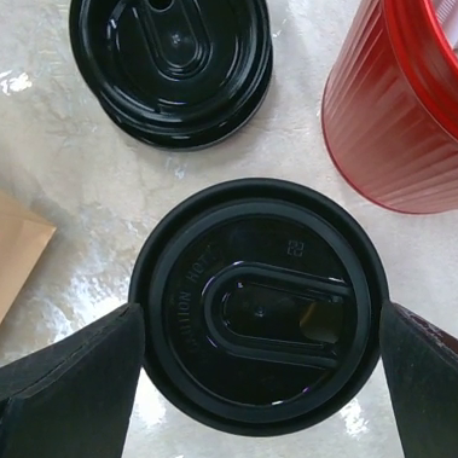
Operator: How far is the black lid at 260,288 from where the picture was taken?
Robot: approx. 152 mm
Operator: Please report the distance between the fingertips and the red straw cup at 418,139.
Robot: approx. 71 mm
